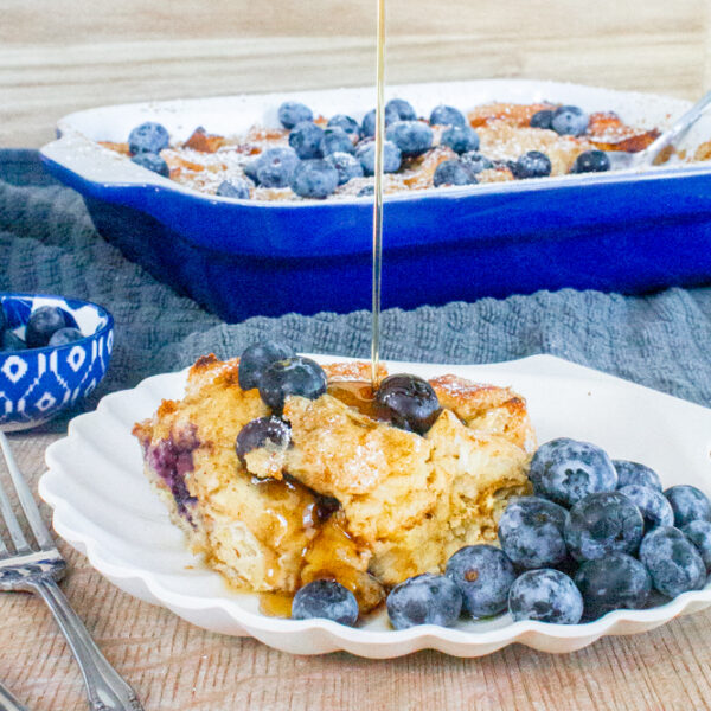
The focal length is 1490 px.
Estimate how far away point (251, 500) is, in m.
0.312
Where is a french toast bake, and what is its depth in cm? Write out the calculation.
Pixel: (409, 166)
Opposite edges: (106, 147), (655, 133)
Apparent size = sqrt((655 - 106)^2 + (147 - 133)^2) = 549 px
Actual size: about 19.1 cm
Distance from the camera = focal length * actual size / apparent size = 1490 * 19.1 / 549 = 51.8 cm
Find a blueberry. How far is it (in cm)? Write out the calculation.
Pixel: (571, 471)
Opposite edges: (530, 469), (616, 473)
Apparent size = sqrt((616 - 530)^2 + (473 - 469)^2) = 86 px
Actual size: about 1.8 cm
Distance from the camera = focal length * actual size / apparent size = 1490 * 1.8 / 86 = 31.2 cm
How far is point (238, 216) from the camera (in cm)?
41.0
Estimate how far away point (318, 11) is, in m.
0.658
